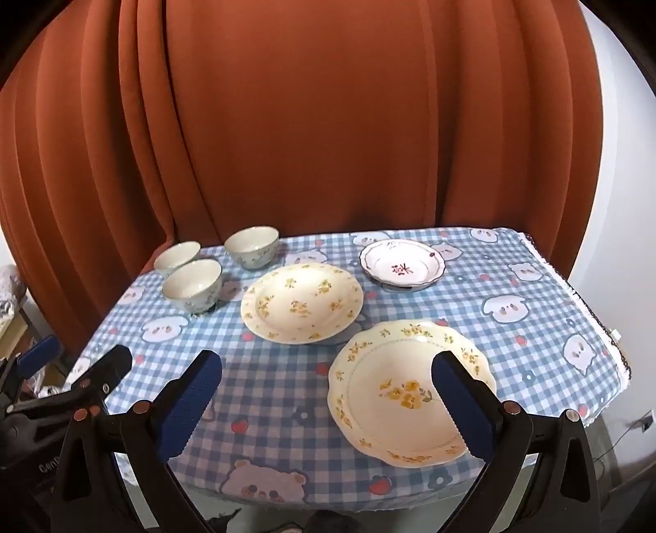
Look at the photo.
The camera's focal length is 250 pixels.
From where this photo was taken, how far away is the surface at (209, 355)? The surface at (209, 355) sits about 97 mm away.
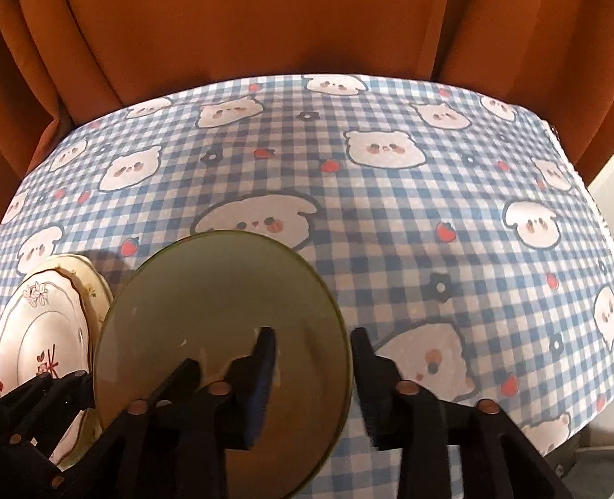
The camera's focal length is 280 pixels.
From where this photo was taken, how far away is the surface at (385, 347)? The surface at (385, 347) sits about 196 mm away.
